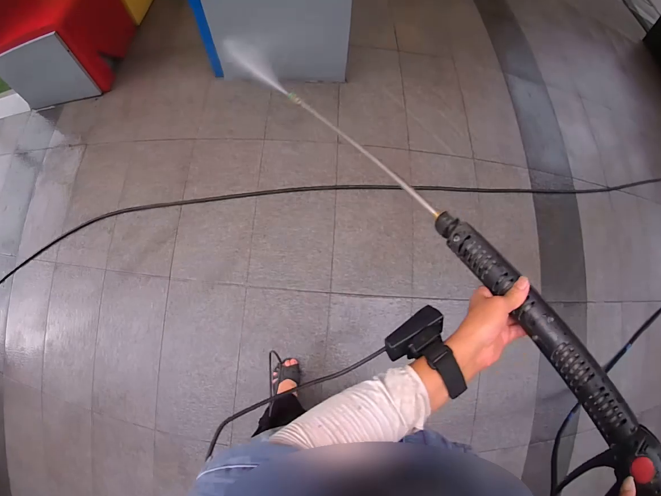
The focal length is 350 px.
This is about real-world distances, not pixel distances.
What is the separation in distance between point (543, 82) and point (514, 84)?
25.3 centimetres

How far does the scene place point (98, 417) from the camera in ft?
3.54

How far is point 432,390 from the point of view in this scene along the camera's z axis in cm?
31.5

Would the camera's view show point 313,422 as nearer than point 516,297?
Yes

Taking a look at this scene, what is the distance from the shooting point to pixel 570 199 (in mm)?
1488

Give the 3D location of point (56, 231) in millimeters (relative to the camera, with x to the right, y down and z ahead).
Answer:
(-1270, -80, 1265)

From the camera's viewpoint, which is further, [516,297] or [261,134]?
[261,134]

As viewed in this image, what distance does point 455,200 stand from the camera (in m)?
1.39

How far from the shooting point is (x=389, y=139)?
1440mm

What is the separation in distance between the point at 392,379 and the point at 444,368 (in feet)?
0.18

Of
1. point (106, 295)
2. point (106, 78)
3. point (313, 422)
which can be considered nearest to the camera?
point (313, 422)

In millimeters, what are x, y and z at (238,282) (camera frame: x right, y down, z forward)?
(-335, 127, 1245)

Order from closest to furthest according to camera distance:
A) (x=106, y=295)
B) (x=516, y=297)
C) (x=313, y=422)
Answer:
1. (x=313, y=422)
2. (x=516, y=297)
3. (x=106, y=295)

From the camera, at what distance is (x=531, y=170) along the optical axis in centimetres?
148.5

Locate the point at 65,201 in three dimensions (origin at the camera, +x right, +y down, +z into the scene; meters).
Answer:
(-1.248, -0.223, 1.297)

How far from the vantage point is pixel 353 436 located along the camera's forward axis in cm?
28.3

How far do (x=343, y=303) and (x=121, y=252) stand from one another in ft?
3.02

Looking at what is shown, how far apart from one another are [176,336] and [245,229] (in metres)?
0.49

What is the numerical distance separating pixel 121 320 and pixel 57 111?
133.8cm

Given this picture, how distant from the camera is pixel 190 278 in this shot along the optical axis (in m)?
1.23

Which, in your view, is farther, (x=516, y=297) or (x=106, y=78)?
(x=106, y=78)

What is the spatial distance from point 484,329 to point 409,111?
53.77 inches

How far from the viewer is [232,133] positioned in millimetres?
1369
